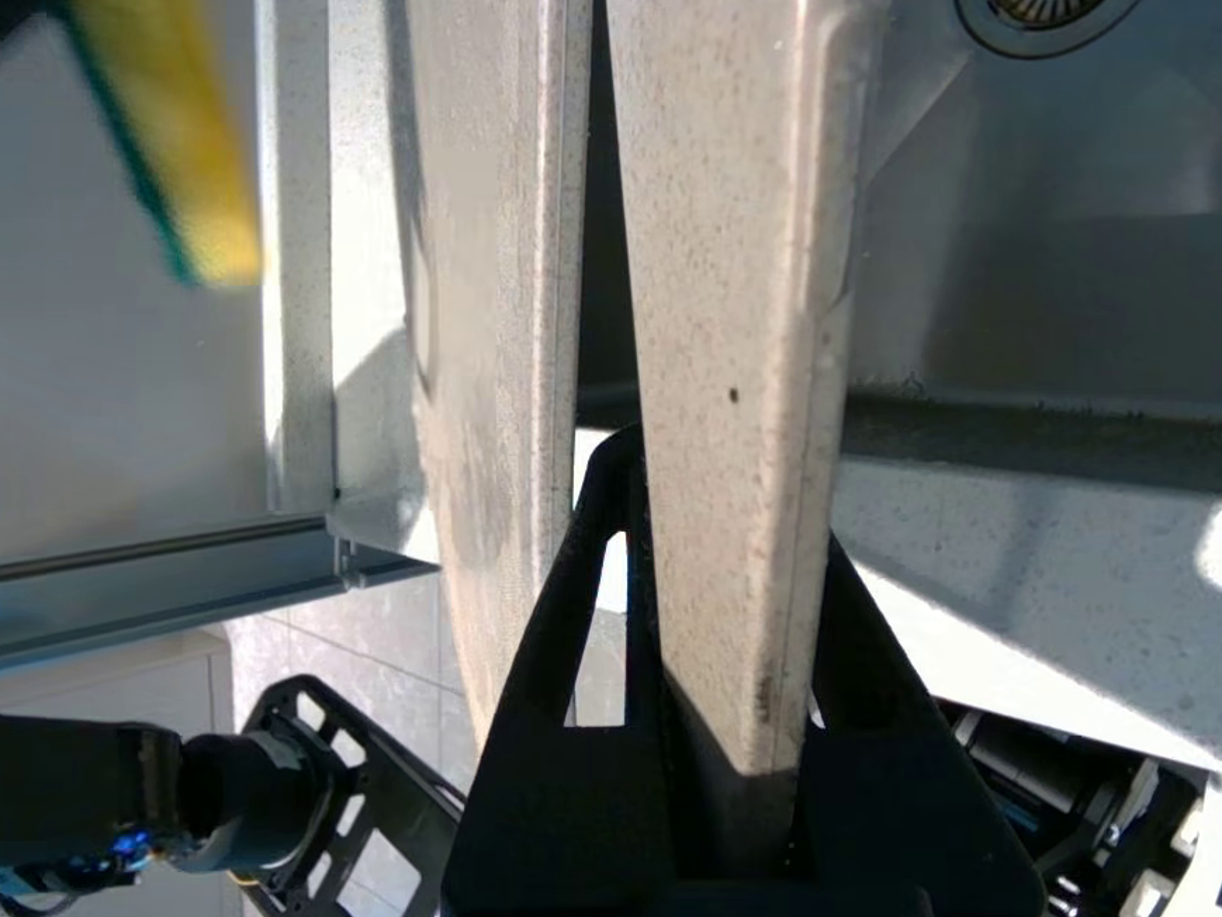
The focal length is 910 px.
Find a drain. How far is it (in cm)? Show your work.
Pixel: (1020, 28)
Edges: (961, 14), (1124, 14)
Apparent size = 1124 - 961 = 163 px
True size: about 8.9 cm
Depth = focal length * true size / apparent size = 910 * 8.9 / 163 = 49.7 cm
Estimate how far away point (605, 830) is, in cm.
7.6
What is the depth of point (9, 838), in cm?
42.7
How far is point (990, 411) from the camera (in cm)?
51.8
